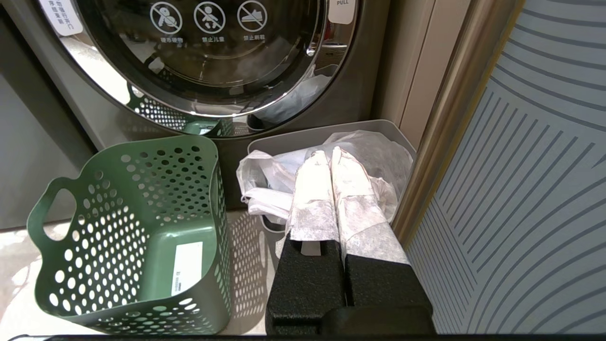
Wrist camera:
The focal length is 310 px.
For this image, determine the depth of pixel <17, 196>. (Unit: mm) Around 785 mm
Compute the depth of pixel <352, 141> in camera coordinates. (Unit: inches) Around 25.7 in
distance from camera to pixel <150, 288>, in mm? Around 755 mm
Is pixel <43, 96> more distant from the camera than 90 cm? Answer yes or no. No
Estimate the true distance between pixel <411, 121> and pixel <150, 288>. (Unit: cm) Around 75.9 cm
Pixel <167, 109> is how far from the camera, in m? Around 0.635 m
